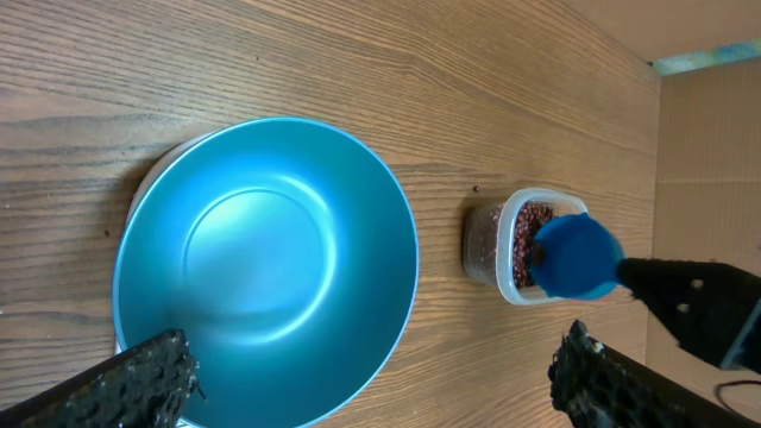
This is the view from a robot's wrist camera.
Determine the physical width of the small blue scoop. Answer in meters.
0.08 meters
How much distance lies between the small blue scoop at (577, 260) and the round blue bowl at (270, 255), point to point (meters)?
0.29 meters
